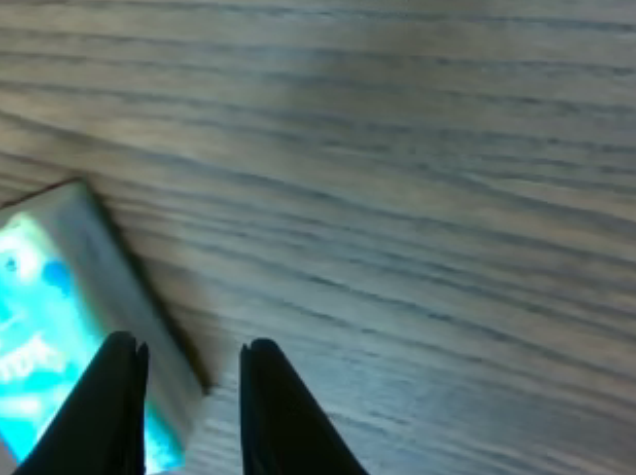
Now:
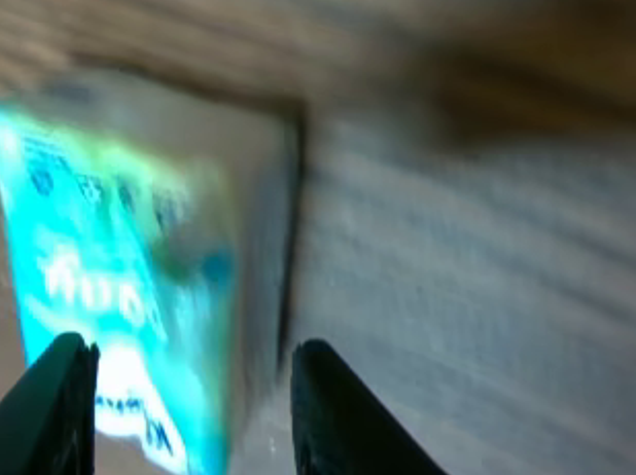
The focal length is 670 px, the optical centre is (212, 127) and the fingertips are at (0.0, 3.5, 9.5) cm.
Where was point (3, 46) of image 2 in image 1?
out of view
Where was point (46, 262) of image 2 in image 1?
out of view
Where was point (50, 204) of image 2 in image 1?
out of view
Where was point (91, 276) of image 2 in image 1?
[11, 348]
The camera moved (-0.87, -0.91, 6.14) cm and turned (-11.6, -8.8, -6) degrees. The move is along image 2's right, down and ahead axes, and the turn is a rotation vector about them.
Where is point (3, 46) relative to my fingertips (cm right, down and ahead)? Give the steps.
In image 1: out of view, so can't triangulate
Depth ≈ 14.2 cm
Right of the camera = (x − centre x) × depth ÷ focal length = (3 − 212) × 14.2 ÷ 670 = -4.4 cm
Down from the camera = (y − centre y) × depth ÷ focal length = (46 − 127) × 14.2 ÷ 670 = -1.7 cm
Offset = (right, down, depth) − fingertips = (-4.4, -1.7, 14.2) − (0.0, 3.5, 9.5) = (-4.4, -5.2, 4.7) cm
Is that point where the fingertips would close? no
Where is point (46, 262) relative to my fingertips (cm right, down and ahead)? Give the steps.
In image 1: out of view, so can't triangulate
Depth ≈ 12.0 cm
Right of the camera = (x − centre x) × depth ÷ focal length = (46 − 212) × 12.0 ÷ 670 = -3.0 cm
Down from the camera = (y − centre y) × depth ÷ focal length = (262 − 127) × 12.0 ÷ 670 = 2.4 cm
Offset = (right, down, depth) − fingertips = (-3.0, 2.4, 12.0) − (0.0, 3.5, 9.5) = (-3.0, -1.1, 2.5) cm
Is that point where the fingertips would close? no
